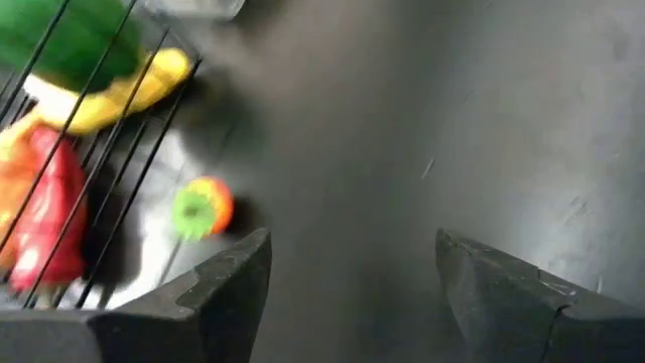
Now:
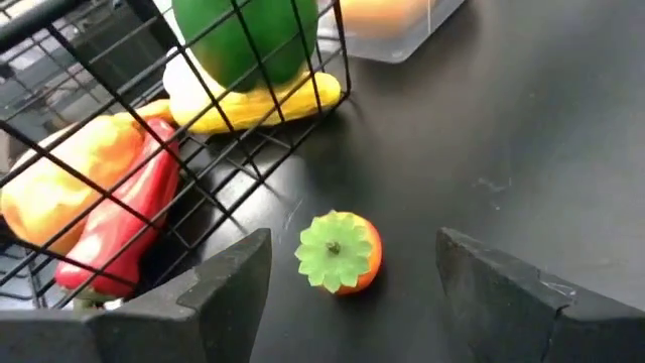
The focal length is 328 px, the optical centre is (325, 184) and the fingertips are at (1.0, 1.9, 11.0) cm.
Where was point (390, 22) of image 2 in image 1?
out of view
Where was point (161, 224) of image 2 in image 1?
[83, 219]
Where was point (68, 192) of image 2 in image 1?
out of view
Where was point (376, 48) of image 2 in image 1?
[209, 6]
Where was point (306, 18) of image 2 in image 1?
[117, 19]
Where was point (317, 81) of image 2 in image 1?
[158, 66]
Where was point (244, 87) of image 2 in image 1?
[94, 88]
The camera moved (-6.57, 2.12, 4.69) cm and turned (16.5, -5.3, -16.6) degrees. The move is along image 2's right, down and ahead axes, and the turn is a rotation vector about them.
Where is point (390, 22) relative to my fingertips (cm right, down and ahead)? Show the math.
In image 1: out of view, so can't triangulate
Depth ≈ 21.2 cm
Right of the camera = (x - centre x) × depth / focal length = (390 - 325) × 21.2 / 328 = 4.2 cm
Down from the camera = (y - centre y) × depth / focal length = (22 - 184) × 21.2 / 328 = -10.5 cm
From the fingertips = (right, down, depth) - fingertips = (4.2, -10.5, 21.2) - (1.0, 1.9, 11.0) = (3.2, -12.4, 10.2) cm
Between the fingers? no
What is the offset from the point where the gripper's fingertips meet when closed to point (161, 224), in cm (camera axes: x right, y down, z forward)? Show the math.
In image 1: (83, 219)
Lens distortion: small
With the camera's turn undone = (83, 219) rotated by (-16.5, 5.3, 16.6) degrees = (105, 246)
Disparity in x = 105 - 161 = -56 px
Pixels from centre = 105 - 325 = -220 px
Depth = (focal length × move right - pixels from centre × move ahead) / disparity = (328 × (-6.57) - (-220) × 4.69) / (-56) = (-2154.96 - (-1031.8)) / (-56) = -1123.16 / (-56) = 20.1 cm
Right of the camera = (x - centre x) × depth / focal length = (161 - 325) × 20.1 / 328 = -10.1 cm
Down from the camera = (y - centre y) × depth / focal length = (224 - 184) × 20.1 / 328 = 2.5 cm
From the fingertips = (right, down, depth) - fingertips = (-10.1, 2.5, 20.1) - (1.0, 1.9, 11.0) = (-11.1, 0.6, 9.1) cm
Between the fingers? no
